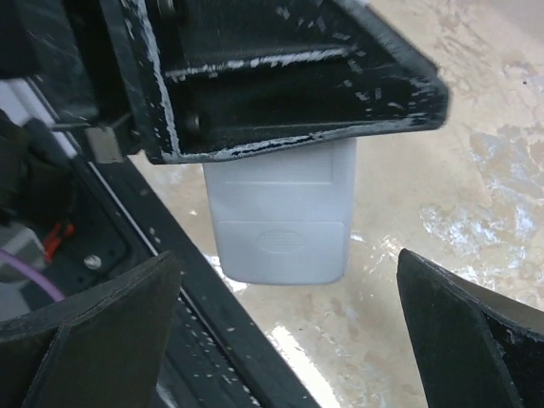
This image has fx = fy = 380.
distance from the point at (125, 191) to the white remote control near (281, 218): 0.300 m.
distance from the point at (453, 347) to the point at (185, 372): 0.295 m.
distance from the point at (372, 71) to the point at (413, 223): 0.255 m.
